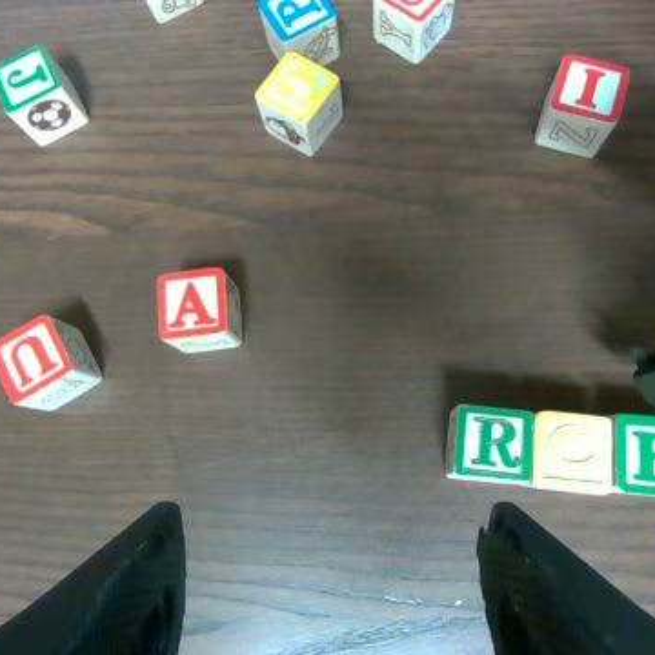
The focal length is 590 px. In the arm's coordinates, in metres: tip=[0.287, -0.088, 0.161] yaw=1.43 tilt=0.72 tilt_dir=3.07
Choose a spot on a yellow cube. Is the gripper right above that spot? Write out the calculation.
Yellow cube: pixel (299, 100)
Spot straight below the gripper: (347, 503)
Offset right in the picture ≈ -0.020 m
Offset up in the picture ≈ 0.180 m
Picture right, in the arm's axes = (cos(yaw), sin(yaw)) = (cos(1.43), sin(1.43)) = (0.140, 0.990)
Picture up, in the arm's axes = (-sin(yaw), cos(yaw)) = (-0.990, 0.140)
Move = offset right · picture right + offset up · picture up = -0.020 · (0.140, 0.990) + 0.180 · (-0.990, 0.140) = (-0.181, 0.005) m
Goal = tip + move = (0.287, -0.088) + (-0.181, 0.005) = (0.106, -0.083) m
Distance to move = √((-0.181)² + 0.005²) = 0.181 m
Lined up (within 0.02 m)? 0.181 ≥ 0.02, so no
